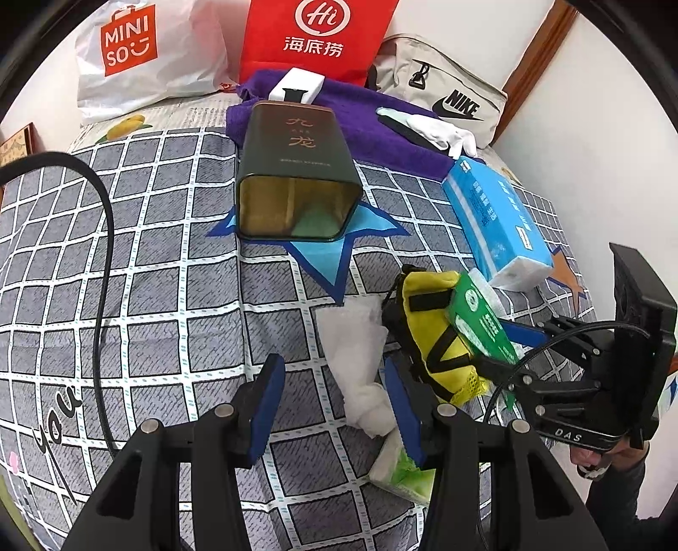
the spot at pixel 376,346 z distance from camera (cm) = 15.6
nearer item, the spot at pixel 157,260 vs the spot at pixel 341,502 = spot at pixel 341,502
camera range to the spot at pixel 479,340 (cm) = 17.2
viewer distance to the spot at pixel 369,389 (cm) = 14.0
